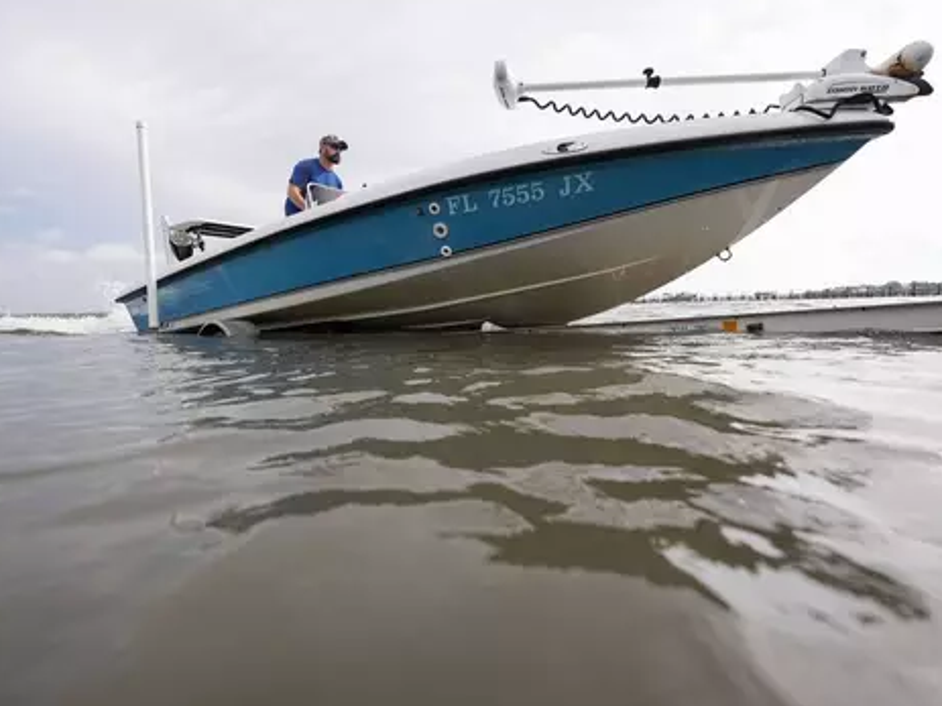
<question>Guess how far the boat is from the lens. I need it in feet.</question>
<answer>Approximately 15.0 feet.</answer>
